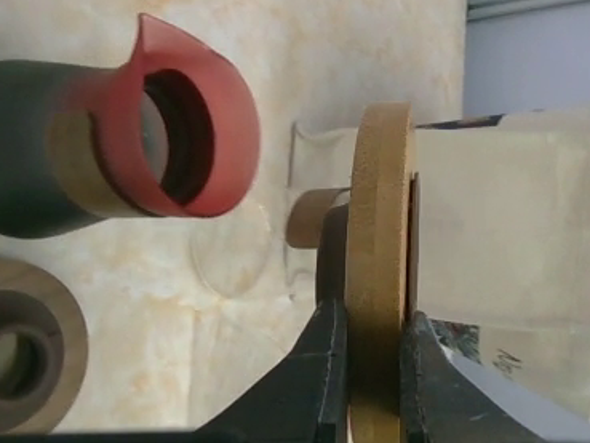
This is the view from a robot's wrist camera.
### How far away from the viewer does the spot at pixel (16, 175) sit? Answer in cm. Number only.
28.7

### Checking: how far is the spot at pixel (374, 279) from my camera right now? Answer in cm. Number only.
12.9

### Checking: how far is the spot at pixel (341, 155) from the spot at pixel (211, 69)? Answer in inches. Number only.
9.6

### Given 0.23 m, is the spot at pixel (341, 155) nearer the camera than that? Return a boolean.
false

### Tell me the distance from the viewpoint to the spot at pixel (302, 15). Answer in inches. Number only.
21.6

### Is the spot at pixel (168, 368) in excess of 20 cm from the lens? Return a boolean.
true

